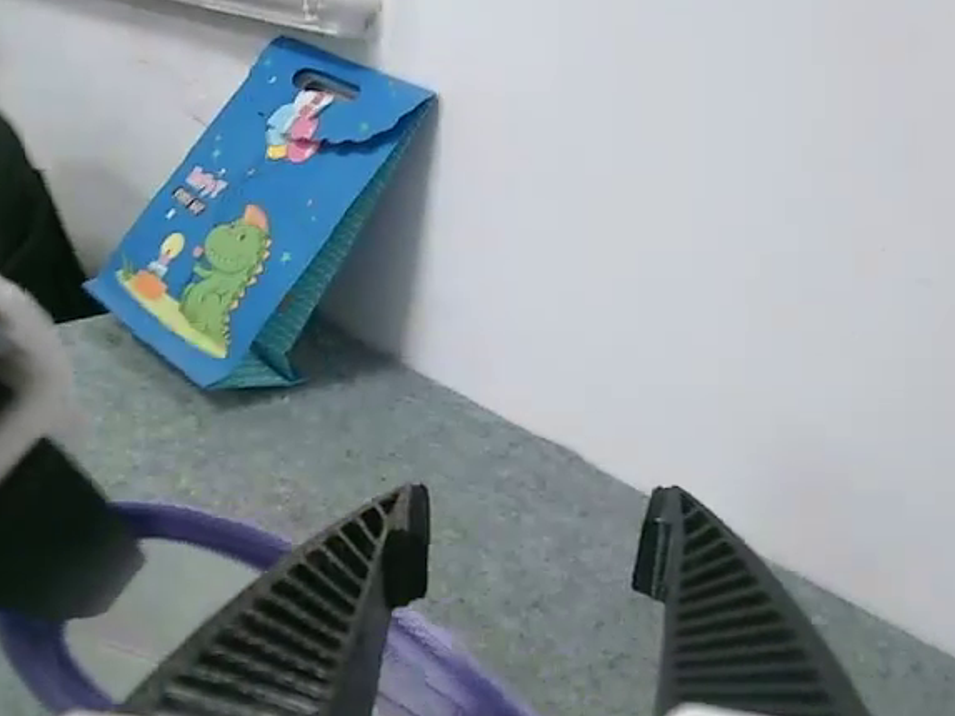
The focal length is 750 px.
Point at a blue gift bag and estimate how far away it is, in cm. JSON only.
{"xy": [264, 208], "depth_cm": 56.4}
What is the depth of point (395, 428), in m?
0.529
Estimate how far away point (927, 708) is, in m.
0.371
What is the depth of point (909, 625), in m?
0.427
